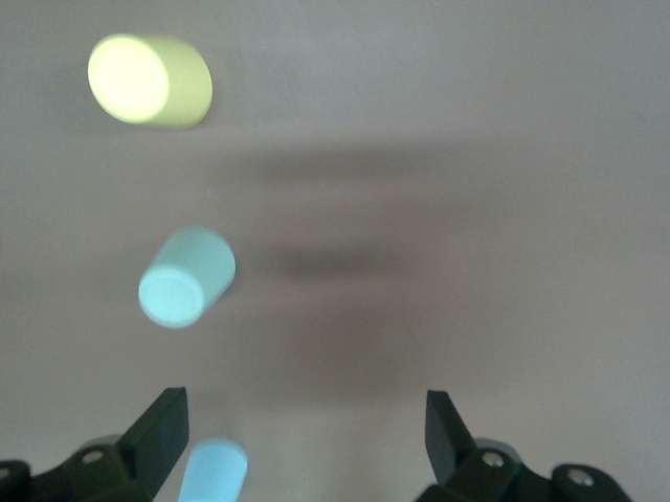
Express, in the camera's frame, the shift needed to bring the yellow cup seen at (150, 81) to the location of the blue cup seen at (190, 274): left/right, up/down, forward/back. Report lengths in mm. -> 9 to the right, 139 down and 55 forward
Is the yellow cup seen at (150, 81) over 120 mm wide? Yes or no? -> No.
